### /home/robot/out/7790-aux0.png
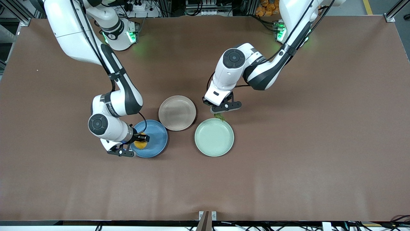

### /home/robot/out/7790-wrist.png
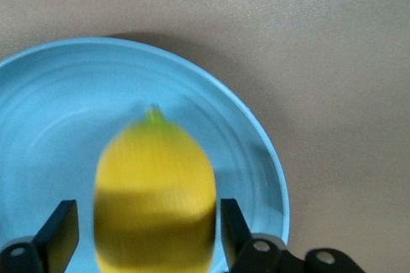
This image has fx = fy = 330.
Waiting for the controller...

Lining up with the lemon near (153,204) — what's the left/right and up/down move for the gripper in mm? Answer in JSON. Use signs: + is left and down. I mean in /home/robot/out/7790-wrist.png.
{"left_mm": -4, "down_mm": -15}
